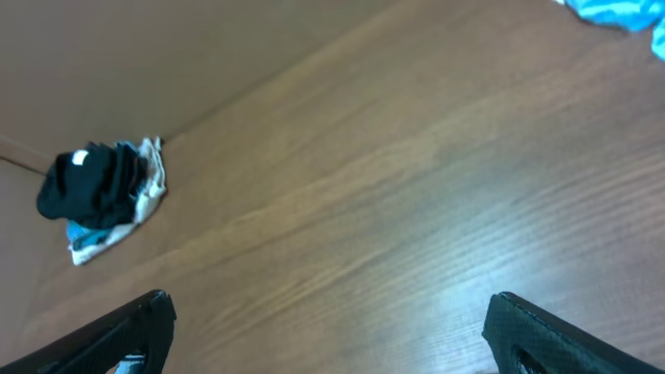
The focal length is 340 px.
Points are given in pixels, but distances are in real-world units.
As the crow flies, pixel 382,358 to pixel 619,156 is 35.3 cm.
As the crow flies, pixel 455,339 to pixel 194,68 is 76.6 cm.
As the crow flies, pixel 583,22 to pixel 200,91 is 78.2 cm.
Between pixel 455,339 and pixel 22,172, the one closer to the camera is pixel 455,339.
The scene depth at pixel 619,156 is 37.3 cm.
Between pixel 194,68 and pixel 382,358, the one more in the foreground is pixel 382,358.
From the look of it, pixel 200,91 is 84.6 cm from the camera.
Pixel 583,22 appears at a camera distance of 47.9 cm.
